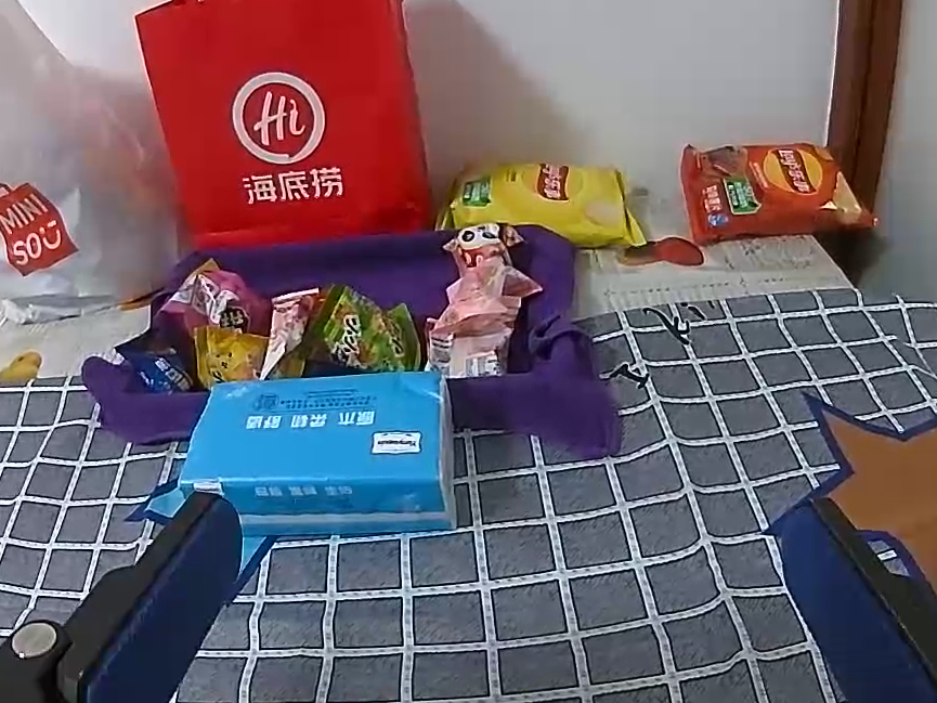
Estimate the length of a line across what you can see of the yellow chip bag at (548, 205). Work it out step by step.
Physical span ≈ 17.0 cm
Edges: (449, 199), (630, 210)
Span in pixels = √((630 − 449)² + (210 − 199)²) = 181 px
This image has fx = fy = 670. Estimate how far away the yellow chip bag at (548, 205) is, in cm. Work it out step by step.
Depth = focal length × physical span / span in pixels = 670 × 17.0 / 181 = 62.9 cm
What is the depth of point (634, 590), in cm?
33.4
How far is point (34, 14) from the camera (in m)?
0.535
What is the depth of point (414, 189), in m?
0.577
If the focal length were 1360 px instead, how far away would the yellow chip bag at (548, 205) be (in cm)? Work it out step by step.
Depth = focal length × physical span / span in pixels = 1360 × 17.0 / 181 = 127.7 cm
